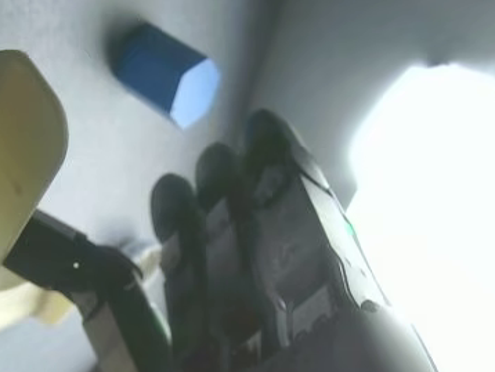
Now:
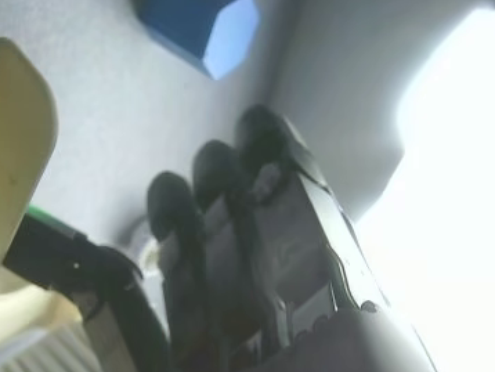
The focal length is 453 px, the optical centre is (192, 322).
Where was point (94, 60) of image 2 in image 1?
[76, 111]
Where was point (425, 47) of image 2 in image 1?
[370, 97]
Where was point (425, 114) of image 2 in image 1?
[373, 154]
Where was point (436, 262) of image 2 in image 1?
[390, 285]
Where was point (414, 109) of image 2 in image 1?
[364, 150]
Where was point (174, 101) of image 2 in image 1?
[149, 142]
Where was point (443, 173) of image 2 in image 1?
[391, 206]
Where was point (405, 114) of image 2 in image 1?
[357, 154]
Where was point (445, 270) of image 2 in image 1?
[398, 292]
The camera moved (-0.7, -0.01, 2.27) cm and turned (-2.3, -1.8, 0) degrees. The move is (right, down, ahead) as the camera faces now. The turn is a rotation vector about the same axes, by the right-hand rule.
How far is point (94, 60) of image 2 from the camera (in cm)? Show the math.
Match in image 1: (76, 111)
Lens distortion: small
With the camera's turn undone = (76, 111) rotated by (2.3, 1.8, 0) degrees = (89, 90)
Parallax in y = 90 − 60 = 30 px
Pixels from centre = 90 − 322 = -232 px
Depth = (focal length × move down − pixels from centre × move ahead) / parallax = (453 × (-0.01) − (-232) × 2.27) / 30 = (-4.53 − (-526.64)) / 30 = 522.11 / 30 = 17.4 cm
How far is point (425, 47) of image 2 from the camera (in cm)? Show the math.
Match in image 1: (370, 97)
Lens distortion: small
With the camera's turn undone = (370, 97) rotated by (2.3, 1.8, 0) degrees = (391, 71)
Parallax in x = 391 − 425 = -34 px
Pixels from centre = 391 − 192 = 199 px
Depth = (focal length × move right − pixels from centre × move ahead) / parallax = (453 × (-0.7) − 199 × 2.27) / (-34) = (-317.1 − 451.73) / (-34) = -768.83 / (-34) = 22.6 cm
